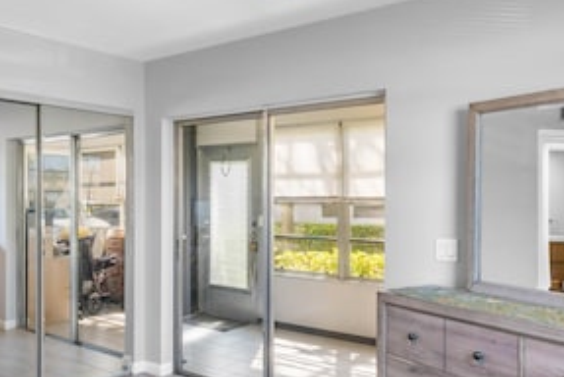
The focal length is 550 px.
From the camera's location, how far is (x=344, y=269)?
546cm

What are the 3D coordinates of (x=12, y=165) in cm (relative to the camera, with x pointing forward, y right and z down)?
(388, -195, -16)

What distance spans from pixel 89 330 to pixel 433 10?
136 inches

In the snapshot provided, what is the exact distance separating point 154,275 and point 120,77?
1.63 m

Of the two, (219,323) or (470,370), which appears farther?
(219,323)

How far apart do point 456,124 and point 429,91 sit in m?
0.25

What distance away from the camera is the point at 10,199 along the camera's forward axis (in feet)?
12.8

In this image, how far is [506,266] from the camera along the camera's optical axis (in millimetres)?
2868

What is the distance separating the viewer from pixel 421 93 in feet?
10.6

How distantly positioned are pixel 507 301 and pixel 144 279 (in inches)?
112

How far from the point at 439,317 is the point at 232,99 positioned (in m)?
2.24

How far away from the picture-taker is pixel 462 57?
307 cm

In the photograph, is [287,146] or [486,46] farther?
[287,146]

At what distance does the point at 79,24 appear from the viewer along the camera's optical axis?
3.52 metres

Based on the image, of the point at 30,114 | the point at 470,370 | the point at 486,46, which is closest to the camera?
the point at 470,370

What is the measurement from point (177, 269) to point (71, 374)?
1.11m

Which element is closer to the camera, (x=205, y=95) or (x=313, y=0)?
(x=313, y=0)

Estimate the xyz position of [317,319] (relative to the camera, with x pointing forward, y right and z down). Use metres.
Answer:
(5.53, 0.34, 1.30)

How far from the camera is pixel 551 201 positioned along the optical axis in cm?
273

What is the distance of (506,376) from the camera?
7.56 feet

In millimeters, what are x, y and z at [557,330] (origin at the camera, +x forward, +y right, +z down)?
(2166, 1036, 540)

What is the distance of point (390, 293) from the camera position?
281cm

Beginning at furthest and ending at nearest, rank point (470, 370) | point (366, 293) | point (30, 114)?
1. point (366, 293)
2. point (30, 114)
3. point (470, 370)
